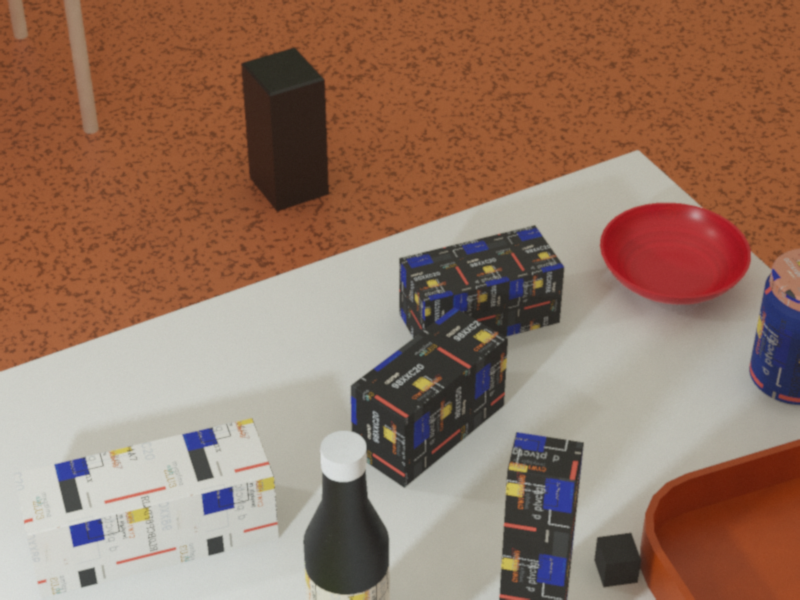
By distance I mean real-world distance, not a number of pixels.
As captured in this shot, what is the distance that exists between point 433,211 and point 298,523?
166.1 cm

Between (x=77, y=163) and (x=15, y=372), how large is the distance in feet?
5.397

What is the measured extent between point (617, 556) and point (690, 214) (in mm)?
441

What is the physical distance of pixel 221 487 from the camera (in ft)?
4.188

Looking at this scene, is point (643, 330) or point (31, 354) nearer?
point (643, 330)

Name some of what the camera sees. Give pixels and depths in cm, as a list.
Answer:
- box [147,506]: 126.3 cm
- block [617,559]: 128.4 cm

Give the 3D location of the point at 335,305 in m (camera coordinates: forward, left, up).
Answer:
(1.548, 0.060, -0.005)

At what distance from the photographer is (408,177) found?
3043 mm

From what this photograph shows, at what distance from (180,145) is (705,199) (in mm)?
976

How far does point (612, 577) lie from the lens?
4.240 ft

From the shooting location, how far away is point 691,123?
124.83 inches

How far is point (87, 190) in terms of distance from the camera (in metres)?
3.013

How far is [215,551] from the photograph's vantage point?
1.321 meters

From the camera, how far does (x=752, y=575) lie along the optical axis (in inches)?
51.34

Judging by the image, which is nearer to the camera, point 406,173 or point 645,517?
point 645,517

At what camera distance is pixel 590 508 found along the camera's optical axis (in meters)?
1.360

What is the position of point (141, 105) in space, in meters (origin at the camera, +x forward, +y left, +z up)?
(3.215, 0.500, 0.376)

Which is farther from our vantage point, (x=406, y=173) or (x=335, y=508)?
(x=406, y=173)
